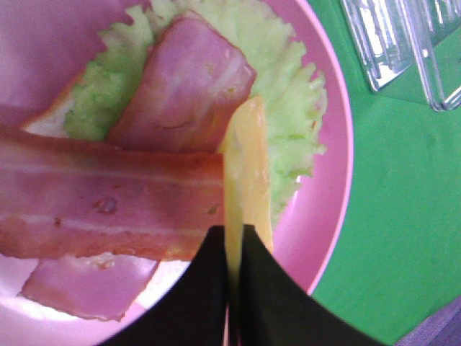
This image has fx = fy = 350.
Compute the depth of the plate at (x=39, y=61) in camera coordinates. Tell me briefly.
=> 136 millimeters.
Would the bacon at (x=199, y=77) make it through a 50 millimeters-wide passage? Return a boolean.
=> true
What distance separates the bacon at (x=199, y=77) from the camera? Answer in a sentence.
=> It's roughly 140 millimeters from the lens.
